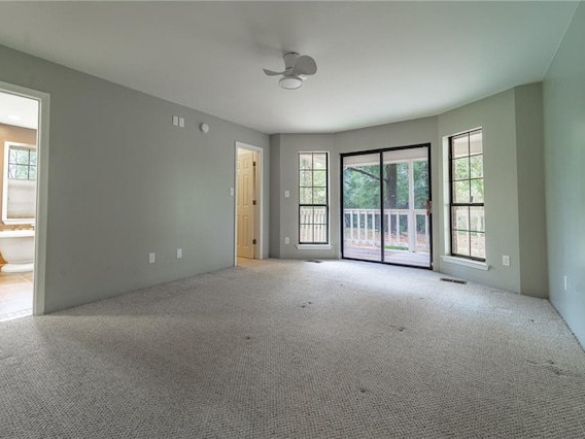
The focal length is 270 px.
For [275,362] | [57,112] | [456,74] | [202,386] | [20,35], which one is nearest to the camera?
[202,386]

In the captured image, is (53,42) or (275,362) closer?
(275,362)

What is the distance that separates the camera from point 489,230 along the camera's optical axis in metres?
3.71

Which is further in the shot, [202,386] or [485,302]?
[485,302]

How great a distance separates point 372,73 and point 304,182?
2789 mm

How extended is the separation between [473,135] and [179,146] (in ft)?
13.6

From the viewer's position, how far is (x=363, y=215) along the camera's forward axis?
19.7 ft

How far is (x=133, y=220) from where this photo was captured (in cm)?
324

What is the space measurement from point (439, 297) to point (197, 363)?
2.71 metres

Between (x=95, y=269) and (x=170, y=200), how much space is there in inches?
48.2

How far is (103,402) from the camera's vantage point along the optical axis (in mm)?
1367

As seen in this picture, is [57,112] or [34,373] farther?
[57,112]

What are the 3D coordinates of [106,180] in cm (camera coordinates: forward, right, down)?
(297, -210, -43)

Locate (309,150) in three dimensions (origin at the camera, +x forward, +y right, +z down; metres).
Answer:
(5.46, 0.32, -1.36)

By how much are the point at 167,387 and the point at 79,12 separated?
2640 mm

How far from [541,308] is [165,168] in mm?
4560

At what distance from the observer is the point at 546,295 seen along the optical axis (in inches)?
128

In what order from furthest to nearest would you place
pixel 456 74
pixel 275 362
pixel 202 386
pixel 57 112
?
pixel 456 74, pixel 57 112, pixel 275 362, pixel 202 386

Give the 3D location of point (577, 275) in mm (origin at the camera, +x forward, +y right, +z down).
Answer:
(2283, 2233, 442)

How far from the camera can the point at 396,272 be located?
174 inches

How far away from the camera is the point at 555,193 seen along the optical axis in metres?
2.81

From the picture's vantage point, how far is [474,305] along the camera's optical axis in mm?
2962

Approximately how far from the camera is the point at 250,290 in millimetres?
3357
